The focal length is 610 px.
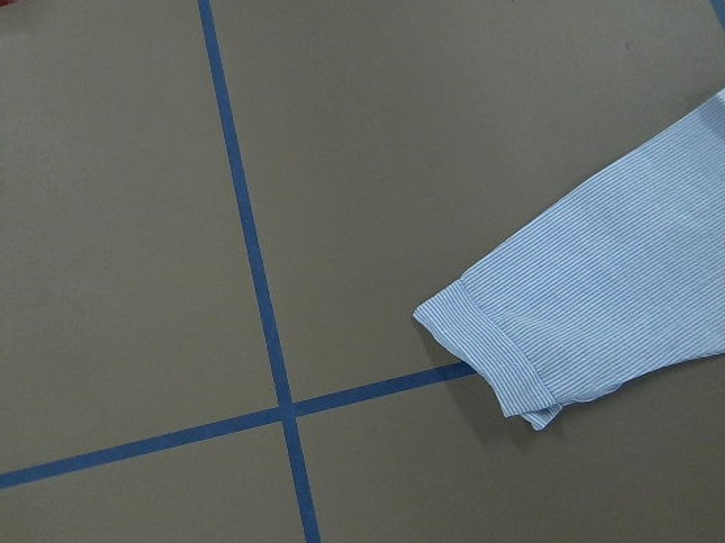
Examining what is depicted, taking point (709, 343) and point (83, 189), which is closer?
point (709, 343)

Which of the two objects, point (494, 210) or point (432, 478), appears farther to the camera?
point (494, 210)

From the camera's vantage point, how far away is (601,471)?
41.0 centimetres

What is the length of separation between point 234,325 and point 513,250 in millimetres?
210

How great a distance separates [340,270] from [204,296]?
0.340 ft

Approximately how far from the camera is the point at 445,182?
46.2 centimetres

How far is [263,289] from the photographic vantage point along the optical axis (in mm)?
450

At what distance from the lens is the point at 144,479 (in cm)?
42.4

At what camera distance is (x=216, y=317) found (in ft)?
1.467

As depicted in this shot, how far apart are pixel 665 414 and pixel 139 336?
0.372 metres

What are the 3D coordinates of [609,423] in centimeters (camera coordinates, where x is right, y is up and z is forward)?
(16.6, -10.2, 41.7)

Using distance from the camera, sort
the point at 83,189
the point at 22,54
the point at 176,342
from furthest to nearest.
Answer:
the point at 22,54 → the point at 83,189 → the point at 176,342

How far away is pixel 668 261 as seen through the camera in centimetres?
43.7

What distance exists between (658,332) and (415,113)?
23.8 centimetres

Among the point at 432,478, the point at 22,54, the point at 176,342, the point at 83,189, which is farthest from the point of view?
the point at 22,54

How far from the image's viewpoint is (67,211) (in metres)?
0.474

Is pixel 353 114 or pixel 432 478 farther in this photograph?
pixel 353 114

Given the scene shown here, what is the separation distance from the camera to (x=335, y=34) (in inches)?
19.55

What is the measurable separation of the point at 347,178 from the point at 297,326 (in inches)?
4.71

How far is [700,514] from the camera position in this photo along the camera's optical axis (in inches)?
15.77

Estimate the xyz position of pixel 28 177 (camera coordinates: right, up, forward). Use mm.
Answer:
(-271, 76, 482)

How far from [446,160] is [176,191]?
0.212m

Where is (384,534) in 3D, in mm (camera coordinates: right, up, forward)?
(14, -175, 408)
